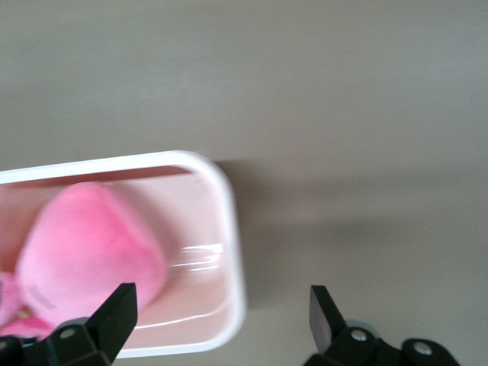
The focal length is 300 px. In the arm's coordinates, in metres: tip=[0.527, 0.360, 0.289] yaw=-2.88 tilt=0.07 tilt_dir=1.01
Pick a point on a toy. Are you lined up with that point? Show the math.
Toy: pixel (90, 244)
Where the gripper would land: (247, 191)
Offset right in the picture ≈ -0.177 m
Offset up in the picture ≈ -0.038 m
Picture right, in the arm's axes = (cos(yaw), sin(yaw)) = (cos(-2.88), sin(-2.88)) = (-0.966, -0.259)
Picture up, in the arm's axes = (-sin(yaw), cos(yaw)) = (0.259, -0.966)
Move = offset right * picture right + offset up * picture up = -0.177 * (-0.966, -0.259) + (-0.038) * (0.259, -0.966) = (0.161, 0.083) m
Target = tip + move = (0.527, 0.360) + (0.161, 0.083) = (0.688, 0.443) m
Distance to move = sqrt(0.161^2 + 0.083^2) = 0.181 m
Lined up (within 0.02 m)? 0.181 >= 0.02, so no
